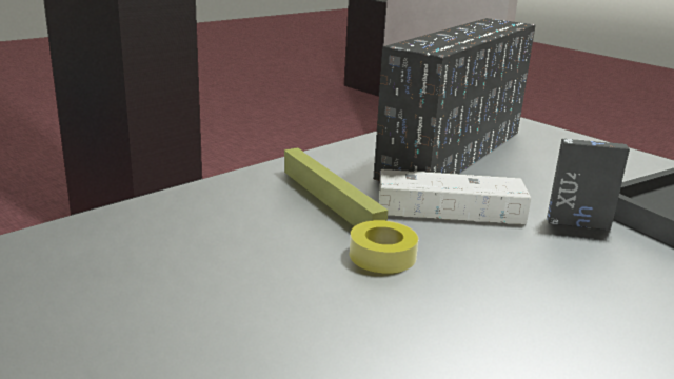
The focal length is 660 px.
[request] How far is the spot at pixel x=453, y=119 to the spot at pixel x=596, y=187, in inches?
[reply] 6
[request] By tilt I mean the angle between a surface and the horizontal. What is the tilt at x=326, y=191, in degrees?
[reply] 90
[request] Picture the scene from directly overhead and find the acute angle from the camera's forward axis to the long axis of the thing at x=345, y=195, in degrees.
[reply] 32
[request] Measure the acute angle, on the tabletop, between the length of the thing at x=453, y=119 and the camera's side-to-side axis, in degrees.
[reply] 56
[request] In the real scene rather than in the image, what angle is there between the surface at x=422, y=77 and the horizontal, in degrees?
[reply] 90
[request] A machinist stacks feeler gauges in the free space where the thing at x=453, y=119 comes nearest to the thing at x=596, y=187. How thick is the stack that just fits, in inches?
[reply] 4
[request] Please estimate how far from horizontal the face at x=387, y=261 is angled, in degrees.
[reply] 90
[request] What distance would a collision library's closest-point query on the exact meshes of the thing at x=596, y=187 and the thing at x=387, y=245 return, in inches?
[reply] 6
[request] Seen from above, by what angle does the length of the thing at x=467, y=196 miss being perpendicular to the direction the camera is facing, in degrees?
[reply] 3
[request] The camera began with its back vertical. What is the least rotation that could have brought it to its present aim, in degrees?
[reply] 23
